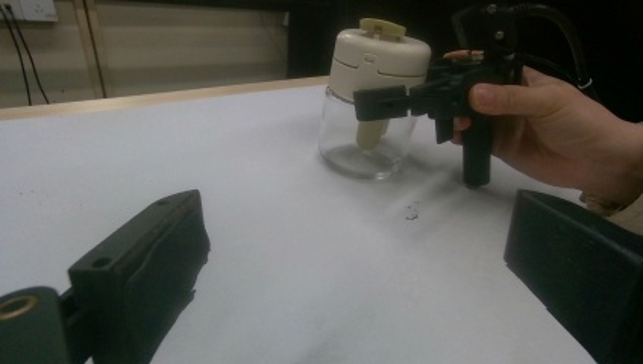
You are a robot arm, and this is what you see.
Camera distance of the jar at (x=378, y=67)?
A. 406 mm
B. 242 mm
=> B
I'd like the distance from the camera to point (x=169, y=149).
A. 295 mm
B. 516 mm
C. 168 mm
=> A
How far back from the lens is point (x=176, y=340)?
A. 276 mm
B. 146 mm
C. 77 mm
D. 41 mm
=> B
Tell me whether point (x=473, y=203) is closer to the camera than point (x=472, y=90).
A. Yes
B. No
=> B
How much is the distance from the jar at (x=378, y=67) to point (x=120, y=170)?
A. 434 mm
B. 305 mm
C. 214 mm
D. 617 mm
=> C
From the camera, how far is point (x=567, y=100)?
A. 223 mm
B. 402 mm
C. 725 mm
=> A
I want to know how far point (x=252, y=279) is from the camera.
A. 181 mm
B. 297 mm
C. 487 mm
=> A
